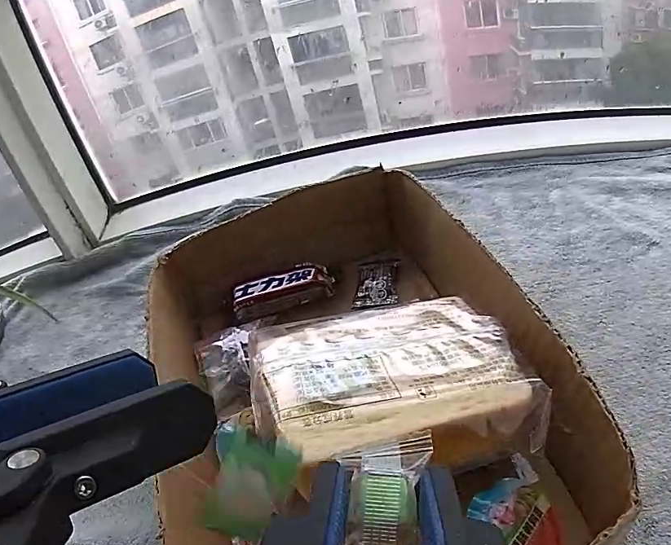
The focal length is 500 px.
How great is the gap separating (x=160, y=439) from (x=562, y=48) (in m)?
0.432

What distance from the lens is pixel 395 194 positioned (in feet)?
1.056

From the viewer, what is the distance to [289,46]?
0.391 metres

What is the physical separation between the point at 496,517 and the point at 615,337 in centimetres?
14.0

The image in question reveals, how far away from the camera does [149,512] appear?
9.37 inches

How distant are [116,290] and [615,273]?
386 mm

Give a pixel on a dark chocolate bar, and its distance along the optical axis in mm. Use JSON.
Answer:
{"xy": [282, 290], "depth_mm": 307}

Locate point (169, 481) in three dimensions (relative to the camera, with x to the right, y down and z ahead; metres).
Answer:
(-0.070, 0.083, 0.186)

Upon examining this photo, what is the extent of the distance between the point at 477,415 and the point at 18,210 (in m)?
0.523

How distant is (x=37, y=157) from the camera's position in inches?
15.55

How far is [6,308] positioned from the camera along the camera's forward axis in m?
0.448

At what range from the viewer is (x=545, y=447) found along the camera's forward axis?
20.4 centimetres

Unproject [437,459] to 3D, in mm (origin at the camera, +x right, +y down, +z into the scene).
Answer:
(37, 68, 170)

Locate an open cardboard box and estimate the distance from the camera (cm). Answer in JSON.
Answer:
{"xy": [588, 408], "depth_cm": 16.8}

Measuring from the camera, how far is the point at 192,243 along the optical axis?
1.022 feet

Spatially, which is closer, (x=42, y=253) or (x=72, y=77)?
(x=72, y=77)

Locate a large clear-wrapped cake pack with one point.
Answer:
(384, 375)

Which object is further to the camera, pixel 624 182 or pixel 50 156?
pixel 50 156

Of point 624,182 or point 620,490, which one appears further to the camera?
point 624,182

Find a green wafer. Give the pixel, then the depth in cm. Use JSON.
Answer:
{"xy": [388, 530], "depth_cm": 10.8}

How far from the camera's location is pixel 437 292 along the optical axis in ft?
0.985
